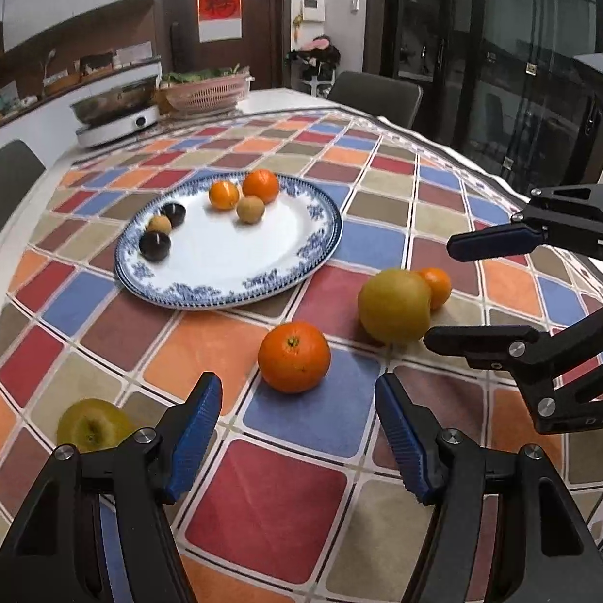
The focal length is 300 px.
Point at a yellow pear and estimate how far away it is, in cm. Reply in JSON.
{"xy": [394, 306], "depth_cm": 16.4}
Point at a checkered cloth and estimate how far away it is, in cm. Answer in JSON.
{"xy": [273, 506], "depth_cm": 12.4}
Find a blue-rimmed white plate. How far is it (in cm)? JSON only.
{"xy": [224, 283], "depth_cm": 21.7}
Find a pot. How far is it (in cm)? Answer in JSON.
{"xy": [118, 113], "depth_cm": 53.2}
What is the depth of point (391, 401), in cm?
9.7
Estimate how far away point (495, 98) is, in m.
0.916
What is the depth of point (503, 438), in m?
0.141
